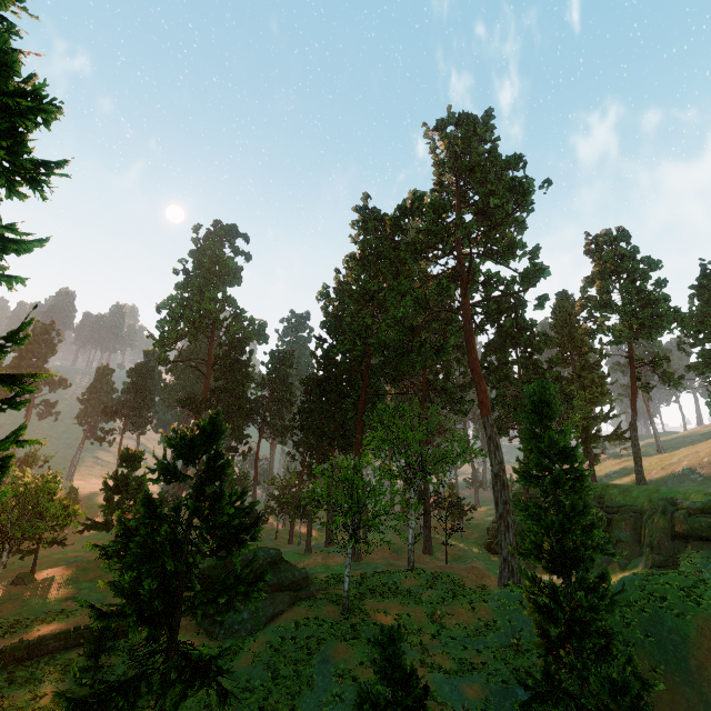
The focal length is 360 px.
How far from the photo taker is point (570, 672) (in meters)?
13.4

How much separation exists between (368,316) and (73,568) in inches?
1514

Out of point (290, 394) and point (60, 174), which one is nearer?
point (60, 174)

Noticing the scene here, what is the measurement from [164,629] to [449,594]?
20.5 m

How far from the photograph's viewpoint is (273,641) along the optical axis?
2145 centimetres

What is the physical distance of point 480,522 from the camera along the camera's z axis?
185 ft

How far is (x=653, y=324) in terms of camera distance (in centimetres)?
3797

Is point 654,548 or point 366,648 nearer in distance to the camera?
point 366,648

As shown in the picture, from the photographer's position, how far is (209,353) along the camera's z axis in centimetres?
6494

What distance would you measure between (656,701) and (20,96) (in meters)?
31.3

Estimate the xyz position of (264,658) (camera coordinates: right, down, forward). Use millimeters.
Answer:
(-5149, 17218, 20219)

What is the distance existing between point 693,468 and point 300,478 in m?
54.6

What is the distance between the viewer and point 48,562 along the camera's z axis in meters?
37.4

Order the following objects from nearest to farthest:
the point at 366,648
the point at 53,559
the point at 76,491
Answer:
the point at 366,648, the point at 53,559, the point at 76,491

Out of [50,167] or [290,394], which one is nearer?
[50,167]

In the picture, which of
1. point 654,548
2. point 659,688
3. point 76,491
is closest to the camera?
point 659,688

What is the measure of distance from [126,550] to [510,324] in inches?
1535

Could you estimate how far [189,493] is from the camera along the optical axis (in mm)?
17438

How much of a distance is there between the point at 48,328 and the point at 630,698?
321 ft

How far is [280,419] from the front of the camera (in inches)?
2377

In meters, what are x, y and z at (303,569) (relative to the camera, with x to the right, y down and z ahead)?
(-4.10, 16.96, 28.19)

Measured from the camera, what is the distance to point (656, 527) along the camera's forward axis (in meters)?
30.2

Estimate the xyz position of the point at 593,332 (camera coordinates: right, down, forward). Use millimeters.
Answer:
(27881, -2665, 41594)
